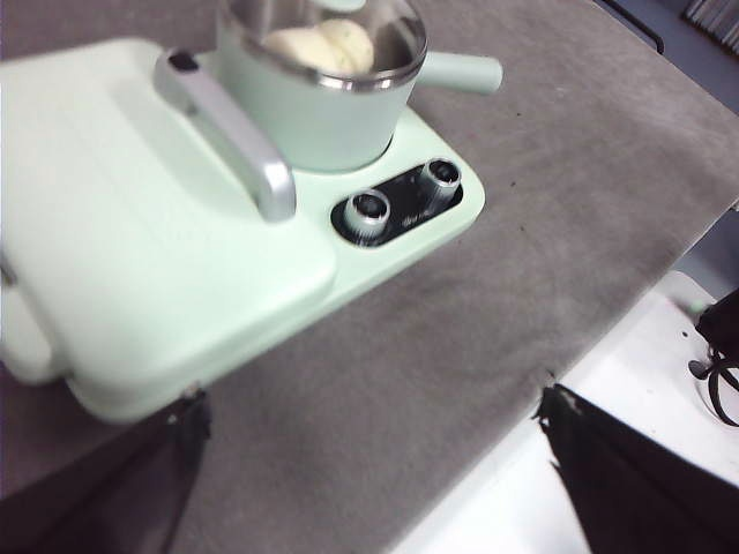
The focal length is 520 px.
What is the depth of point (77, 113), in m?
0.341
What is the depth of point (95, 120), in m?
0.342
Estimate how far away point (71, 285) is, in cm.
27.9
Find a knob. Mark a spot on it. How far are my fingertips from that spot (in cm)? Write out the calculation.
Where the fingertips would meet: pixel (382, 403), depth ≈ 12.3 cm
Knob: pixel (367, 208), depth ≈ 38.7 cm
Ahead = object depth - fingertip depth = 38.7 - 12.3 = 26.4 cm
Right of the fingertips ≈ -0.9 cm
Down from the fingertips ≈ -8.1 cm
Distance = √(ahead² + right² + down²) = √(26.4² + (-0.9)² + (-8.1)²) = 27.6 cm
